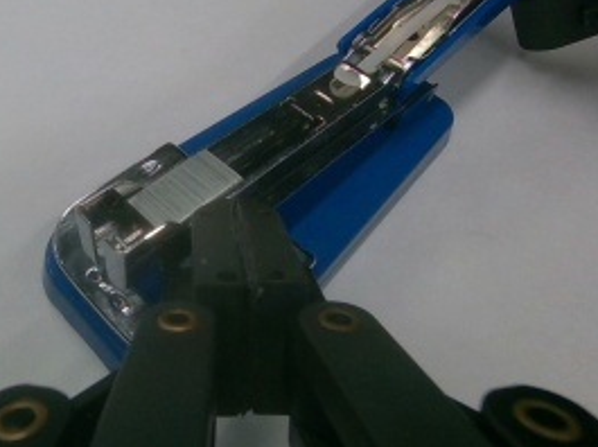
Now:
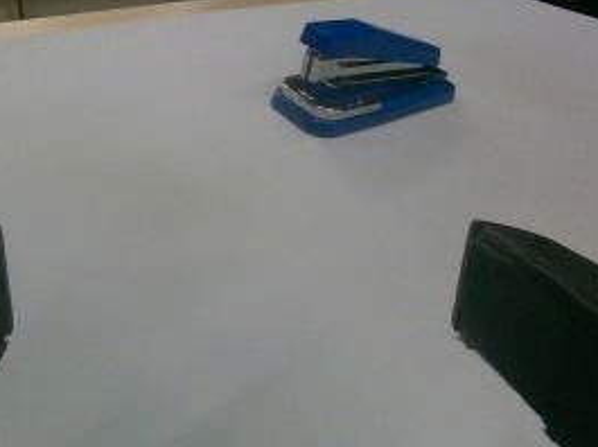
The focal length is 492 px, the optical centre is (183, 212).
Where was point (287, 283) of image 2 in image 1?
out of view
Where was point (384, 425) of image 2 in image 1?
out of view
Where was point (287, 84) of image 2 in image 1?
[68, 250]
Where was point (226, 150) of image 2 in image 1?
out of view
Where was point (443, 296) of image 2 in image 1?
out of view
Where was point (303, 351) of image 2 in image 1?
out of view
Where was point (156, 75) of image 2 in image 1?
out of view
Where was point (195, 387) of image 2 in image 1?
out of view
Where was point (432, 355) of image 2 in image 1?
out of view
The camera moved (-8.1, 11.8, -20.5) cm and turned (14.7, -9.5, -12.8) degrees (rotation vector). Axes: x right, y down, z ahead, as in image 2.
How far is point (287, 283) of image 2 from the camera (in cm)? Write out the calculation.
Same point in image 1: out of view, so can't triangulate
Depth ≈ 20.9 cm
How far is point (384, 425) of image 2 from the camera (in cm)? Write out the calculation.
Same point in image 1: out of view, so can't triangulate
Depth ≈ 16.3 cm
